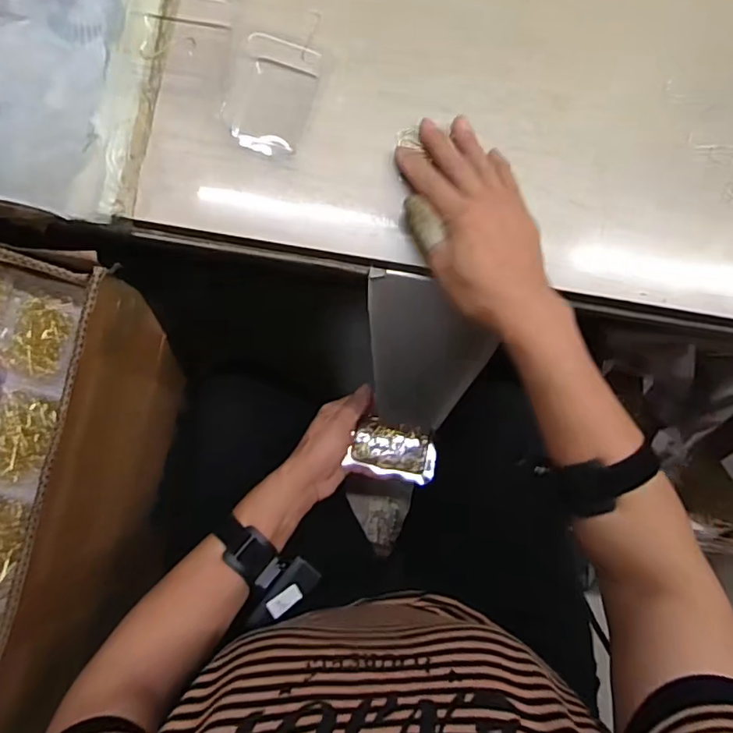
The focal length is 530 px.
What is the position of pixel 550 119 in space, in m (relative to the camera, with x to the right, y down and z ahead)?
(0.144, -0.193, 0.418)

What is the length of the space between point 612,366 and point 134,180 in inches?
31.32

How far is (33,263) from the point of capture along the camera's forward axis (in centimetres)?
41.5

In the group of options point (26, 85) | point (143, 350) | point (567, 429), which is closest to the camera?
point (567, 429)

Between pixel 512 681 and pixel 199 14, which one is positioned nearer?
pixel 512 681

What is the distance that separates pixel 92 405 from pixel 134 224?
0.494 ft

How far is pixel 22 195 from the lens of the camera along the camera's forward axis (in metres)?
0.39

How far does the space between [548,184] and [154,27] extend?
0.33 meters

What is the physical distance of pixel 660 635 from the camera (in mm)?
329

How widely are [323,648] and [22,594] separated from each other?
0.23 meters

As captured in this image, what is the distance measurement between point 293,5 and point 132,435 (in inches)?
15.94

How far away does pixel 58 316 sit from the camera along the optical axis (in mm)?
438

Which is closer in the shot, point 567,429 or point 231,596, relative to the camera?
point 567,429

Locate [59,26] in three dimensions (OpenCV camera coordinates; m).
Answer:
(-0.233, -0.259, 0.406)

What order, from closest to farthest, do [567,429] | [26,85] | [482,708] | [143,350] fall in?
[482,708] → [567,429] → [26,85] → [143,350]

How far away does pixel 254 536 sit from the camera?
456 mm

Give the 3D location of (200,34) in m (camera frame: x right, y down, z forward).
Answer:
(-0.128, -0.256, 0.412)

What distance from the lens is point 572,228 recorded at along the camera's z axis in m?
0.41

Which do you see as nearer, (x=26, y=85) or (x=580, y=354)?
(x=580, y=354)

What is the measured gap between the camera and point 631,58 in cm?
42.5

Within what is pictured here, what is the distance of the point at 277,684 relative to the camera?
0.30 m

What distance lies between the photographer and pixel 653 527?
1.142ft

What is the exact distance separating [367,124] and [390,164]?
35mm
